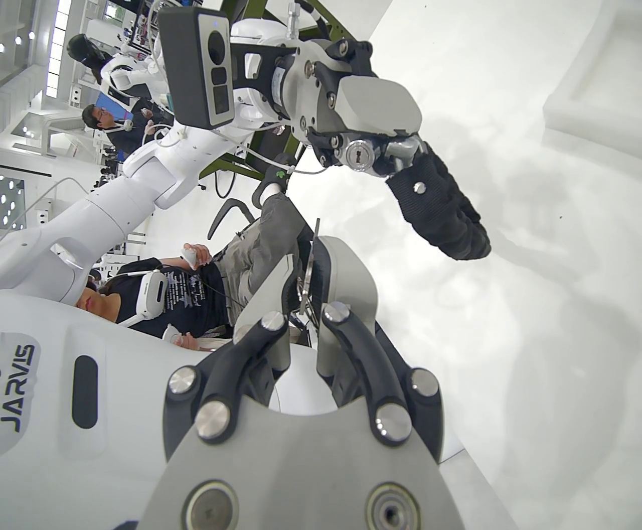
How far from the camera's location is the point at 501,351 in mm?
313

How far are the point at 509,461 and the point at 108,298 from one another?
994 millimetres

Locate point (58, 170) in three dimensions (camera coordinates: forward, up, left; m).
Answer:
(4.235, 1.555, 4.848)

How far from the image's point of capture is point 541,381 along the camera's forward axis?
0.905ft

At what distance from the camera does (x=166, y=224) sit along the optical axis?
3.890 m

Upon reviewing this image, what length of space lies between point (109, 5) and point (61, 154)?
2795 millimetres

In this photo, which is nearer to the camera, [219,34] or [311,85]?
[219,34]

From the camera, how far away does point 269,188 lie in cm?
89.0

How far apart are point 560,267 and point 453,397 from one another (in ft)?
0.769

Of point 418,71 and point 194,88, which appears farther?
point 418,71

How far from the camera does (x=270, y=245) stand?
64.2 cm

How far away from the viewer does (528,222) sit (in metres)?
0.307

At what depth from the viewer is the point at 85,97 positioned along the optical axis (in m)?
4.252

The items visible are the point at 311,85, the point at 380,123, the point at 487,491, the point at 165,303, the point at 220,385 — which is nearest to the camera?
the point at 220,385

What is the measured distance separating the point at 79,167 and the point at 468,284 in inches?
258.04

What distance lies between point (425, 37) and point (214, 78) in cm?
50.5

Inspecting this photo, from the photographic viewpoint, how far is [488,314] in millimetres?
331

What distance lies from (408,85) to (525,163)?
27.3cm

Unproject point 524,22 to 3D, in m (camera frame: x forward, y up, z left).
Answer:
(0.315, 0.349, -0.323)

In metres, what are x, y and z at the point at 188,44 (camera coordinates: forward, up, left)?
(0.131, 0.119, 0.072)

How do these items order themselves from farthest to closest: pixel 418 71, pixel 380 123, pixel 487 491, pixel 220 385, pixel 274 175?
pixel 274 175
pixel 418 71
pixel 487 491
pixel 380 123
pixel 220 385

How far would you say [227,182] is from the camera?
2.517 metres

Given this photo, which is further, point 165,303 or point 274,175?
point 274,175
